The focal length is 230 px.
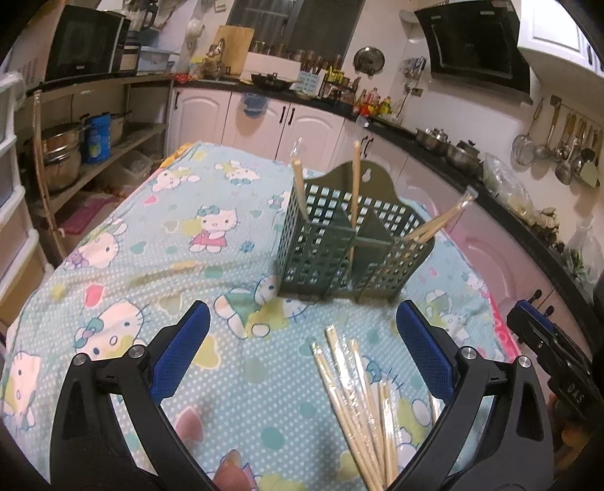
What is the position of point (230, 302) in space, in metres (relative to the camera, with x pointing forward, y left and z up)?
(0.240, 0.077, -0.067)

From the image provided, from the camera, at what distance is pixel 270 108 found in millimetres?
1374

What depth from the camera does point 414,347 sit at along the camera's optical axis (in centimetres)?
8.5

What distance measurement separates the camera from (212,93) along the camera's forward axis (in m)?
1.23

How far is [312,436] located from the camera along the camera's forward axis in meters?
0.15

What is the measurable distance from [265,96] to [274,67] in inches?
24.52

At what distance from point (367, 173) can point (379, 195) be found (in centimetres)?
3.7

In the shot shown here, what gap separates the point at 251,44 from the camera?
146.6cm

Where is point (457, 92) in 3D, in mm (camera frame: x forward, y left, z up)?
(1072, -1063, 1012)

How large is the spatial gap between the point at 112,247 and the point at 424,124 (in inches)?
74.13

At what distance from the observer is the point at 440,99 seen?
4.066 feet

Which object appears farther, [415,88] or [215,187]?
[415,88]

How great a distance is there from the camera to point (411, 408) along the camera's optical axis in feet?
0.60

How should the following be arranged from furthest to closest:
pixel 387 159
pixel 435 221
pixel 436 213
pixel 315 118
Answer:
pixel 315 118
pixel 387 159
pixel 436 213
pixel 435 221

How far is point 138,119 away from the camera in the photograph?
3.861 feet

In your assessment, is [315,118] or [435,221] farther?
[315,118]

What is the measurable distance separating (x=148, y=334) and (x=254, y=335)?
11.0cm

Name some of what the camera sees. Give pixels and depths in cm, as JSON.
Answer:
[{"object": "cartoon-print cloth", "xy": [159, 246], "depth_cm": 26.9}]
